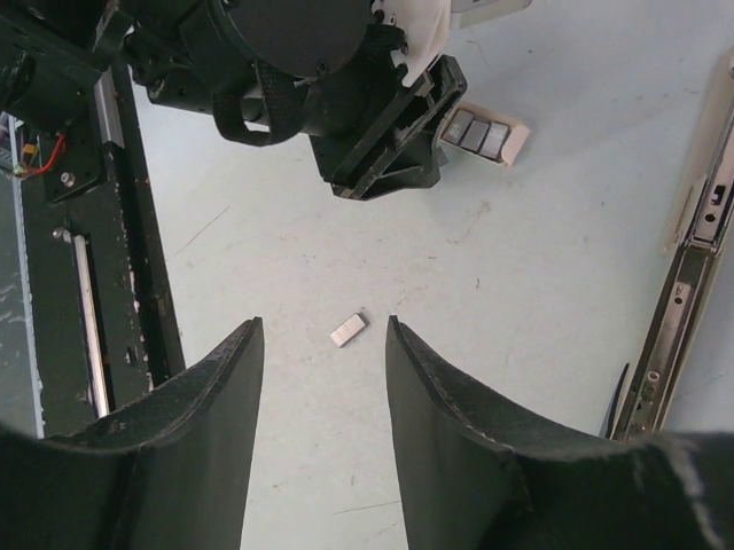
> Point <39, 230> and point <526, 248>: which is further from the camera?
point <39, 230>
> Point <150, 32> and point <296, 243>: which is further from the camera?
point <296, 243>
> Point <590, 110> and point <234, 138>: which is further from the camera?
point <590, 110>
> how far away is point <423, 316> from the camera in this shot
approx. 35.9 centimetres
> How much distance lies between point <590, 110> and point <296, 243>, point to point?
approx. 23.5 centimetres
